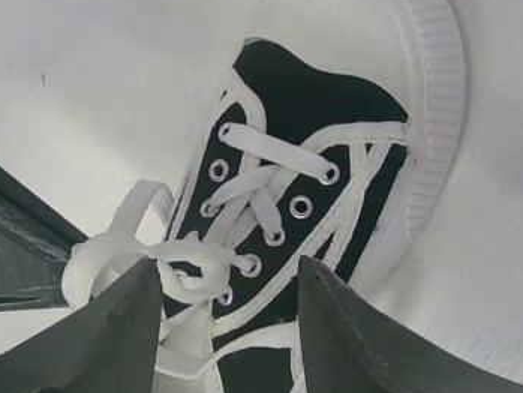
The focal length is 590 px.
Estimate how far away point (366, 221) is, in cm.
21.2
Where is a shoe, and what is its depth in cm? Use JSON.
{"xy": [327, 149], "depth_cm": 21.2}
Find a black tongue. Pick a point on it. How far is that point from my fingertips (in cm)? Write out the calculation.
Where the fingertips would meet: pixel (228, 271), depth ≈ 14.9 cm
Black tongue: pixel (303, 98), depth ≈ 22.0 cm
Forward = object depth − fingertip depth = 22.0 − 14.9 = 7.1 cm
Right of the fingertips ≈ 2.7 cm
Down from the fingertips ≈ -5.7 cm
Distance = √(forward² + right² + down²) = √(7.1² + 2.7² + (-5.7)²) = 9.5 cm
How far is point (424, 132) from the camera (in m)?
0.21
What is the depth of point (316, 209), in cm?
21.4
